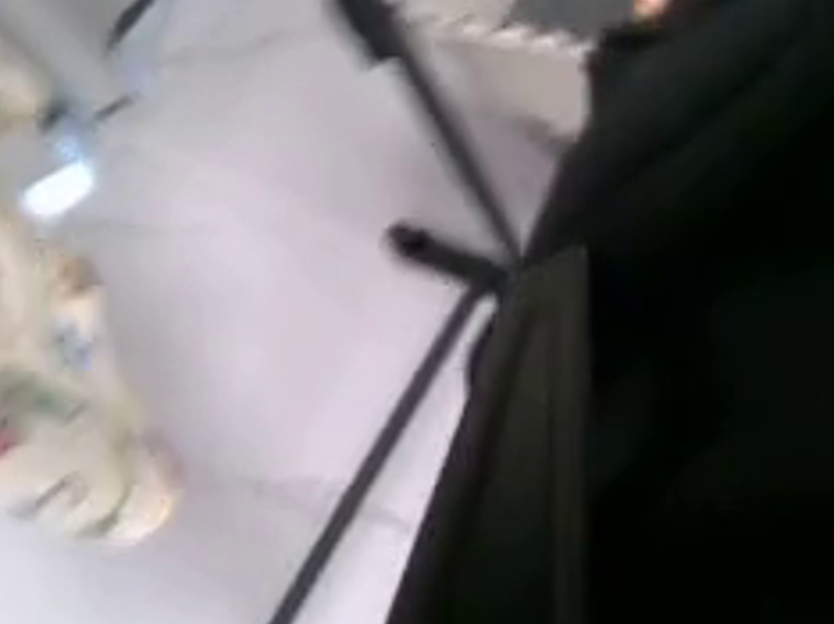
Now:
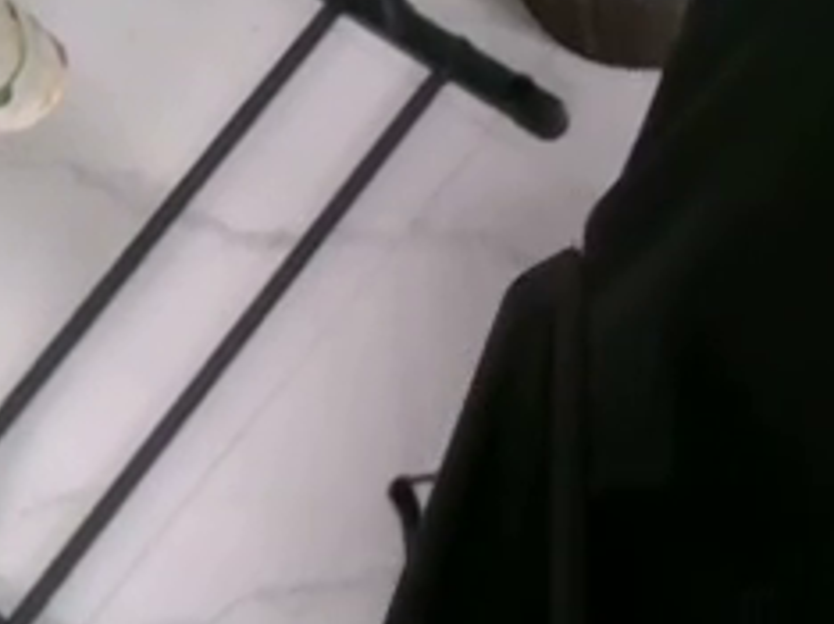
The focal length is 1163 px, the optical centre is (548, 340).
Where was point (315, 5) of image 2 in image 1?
[455, 292]
